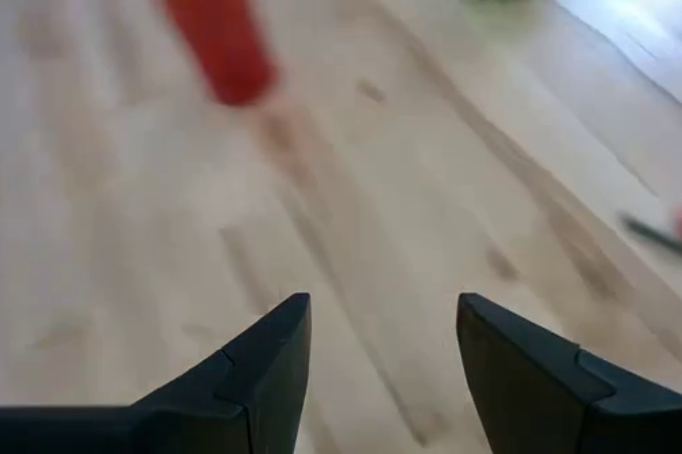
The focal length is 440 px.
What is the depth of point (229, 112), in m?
0.30
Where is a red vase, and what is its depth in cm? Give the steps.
Location: (214, 22)
Opposite edges: (195, 56), (259, 30)
Apparent size = sqrt((259 - 195)**2 + (56 - 30)**2) = 69 px
Real size ~ 4.2 cm
Distance from the camera = focal length * real size / apparent size = 440 * 4.2 / 69 = 26.8 cm
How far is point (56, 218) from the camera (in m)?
0.28
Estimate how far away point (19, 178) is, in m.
0.30
